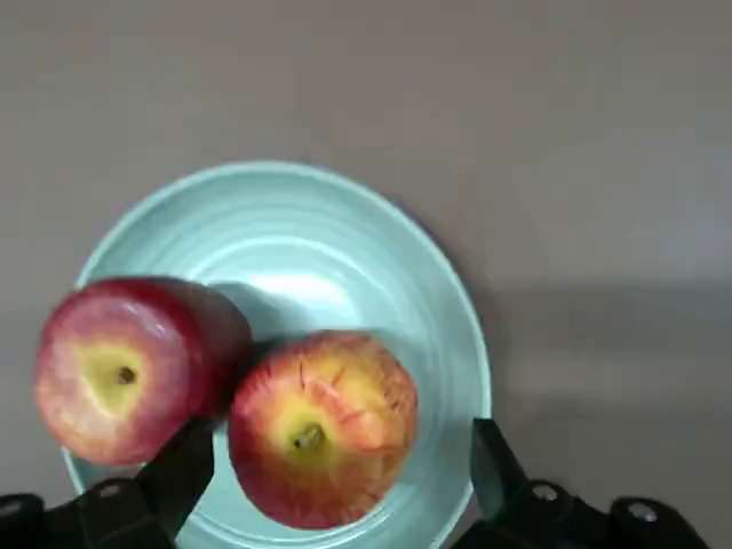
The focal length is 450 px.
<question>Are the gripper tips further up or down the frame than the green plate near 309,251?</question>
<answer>Down.</answer>
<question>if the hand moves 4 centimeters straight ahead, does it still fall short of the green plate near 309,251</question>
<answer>Yes.</answer>
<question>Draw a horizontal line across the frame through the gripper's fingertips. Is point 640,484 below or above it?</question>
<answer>Below.</answer>
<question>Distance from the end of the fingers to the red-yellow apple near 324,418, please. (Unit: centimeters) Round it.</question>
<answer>1</answer>
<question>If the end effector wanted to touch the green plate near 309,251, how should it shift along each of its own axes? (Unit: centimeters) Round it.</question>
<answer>left: 2, up: 6 and forward: 6</answer>
